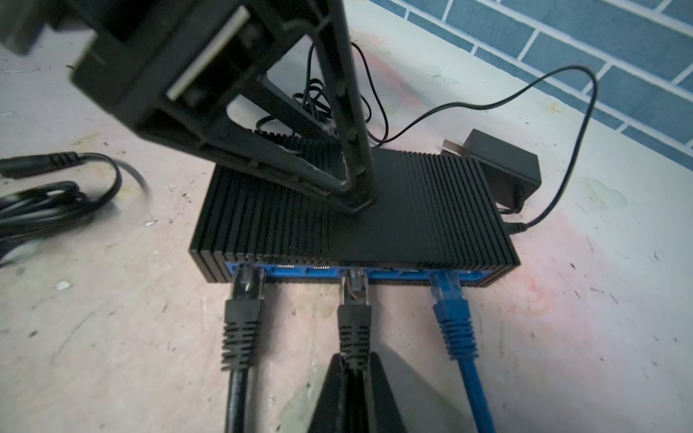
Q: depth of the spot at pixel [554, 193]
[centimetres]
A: Somewhere near 20.0 centimetres.
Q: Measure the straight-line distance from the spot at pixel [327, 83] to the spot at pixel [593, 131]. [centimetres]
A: That's roughly 36.5 centimetres.
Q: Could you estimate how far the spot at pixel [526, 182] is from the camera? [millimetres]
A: Estimated at 158 millimetres.
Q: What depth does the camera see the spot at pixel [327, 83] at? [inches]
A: Close to 2.8 inches.
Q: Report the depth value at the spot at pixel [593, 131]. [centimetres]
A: Looks like 28.5 centimetres.
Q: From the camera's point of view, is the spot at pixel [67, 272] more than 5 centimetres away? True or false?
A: True
